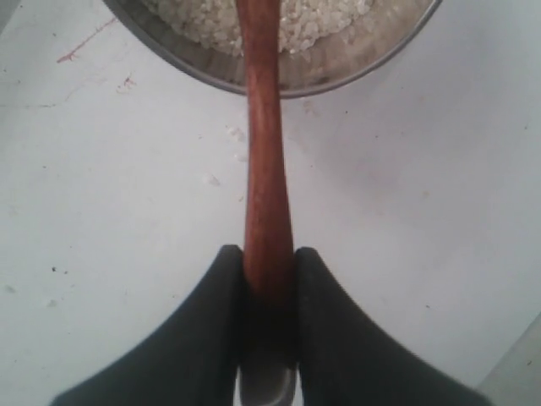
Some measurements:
Checking pixel column 480, row 127 against pixel column 87, row 357, the one with less depth is pixel column 87, row 357.
Checking pixel column 169, row 96 against pixel column 18, row 51, the one with less depth is pixel column 18, row 51.
Checking pixel column 161, row 67 against pixel column 392, row 359, the one with less depth is pixel column 392, row 359.
